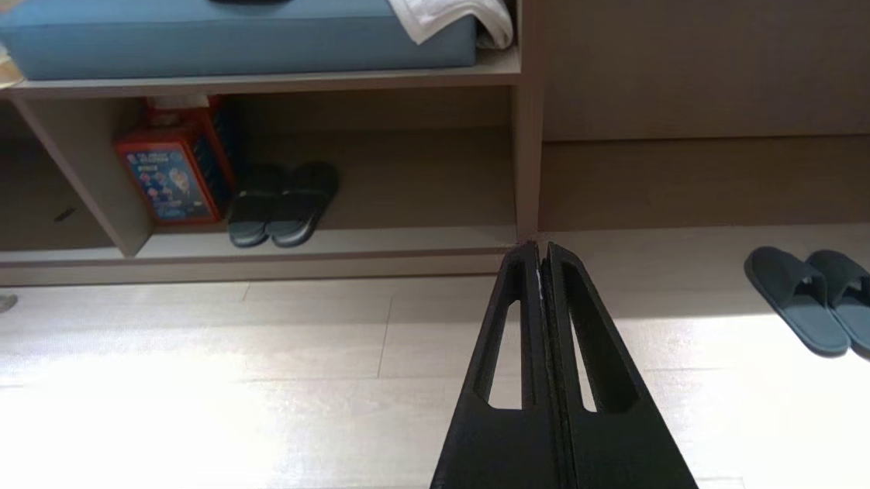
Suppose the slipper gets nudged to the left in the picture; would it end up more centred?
yes
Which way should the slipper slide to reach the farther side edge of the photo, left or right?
left
